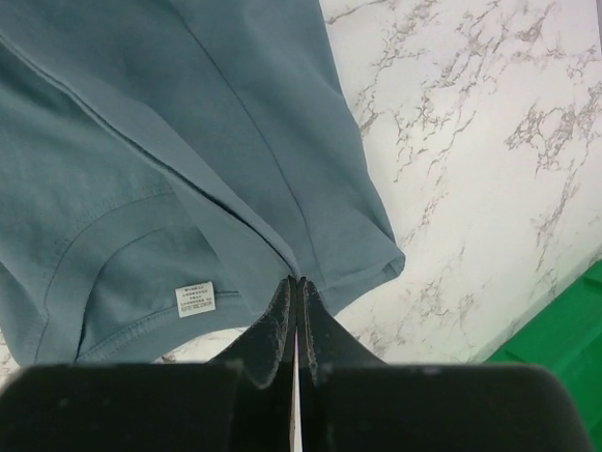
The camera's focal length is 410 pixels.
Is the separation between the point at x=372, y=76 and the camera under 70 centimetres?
yes
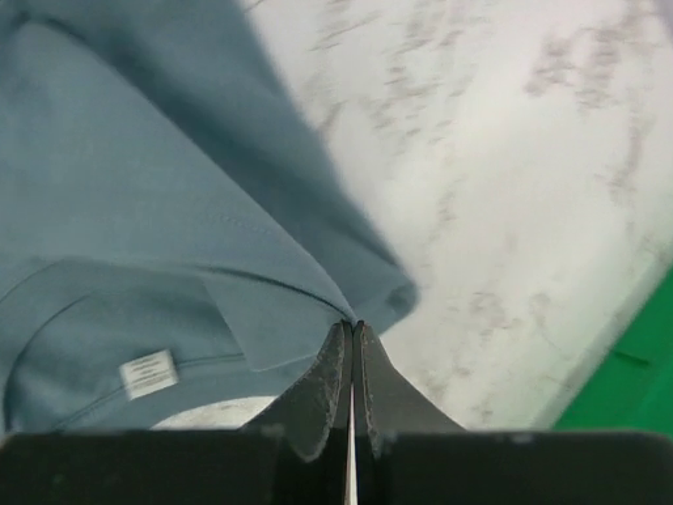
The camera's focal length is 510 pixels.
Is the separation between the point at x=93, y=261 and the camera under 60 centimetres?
yes
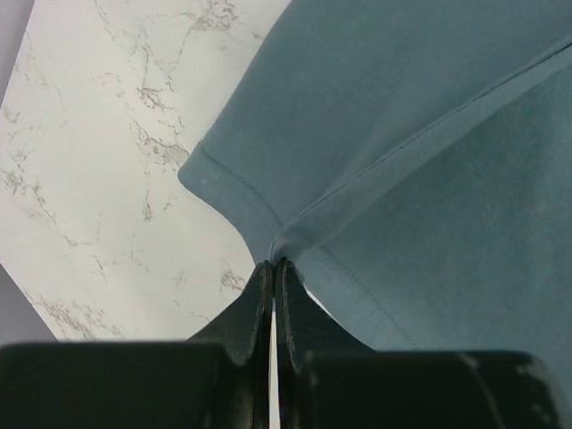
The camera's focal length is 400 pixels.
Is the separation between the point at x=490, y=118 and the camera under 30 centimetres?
yes
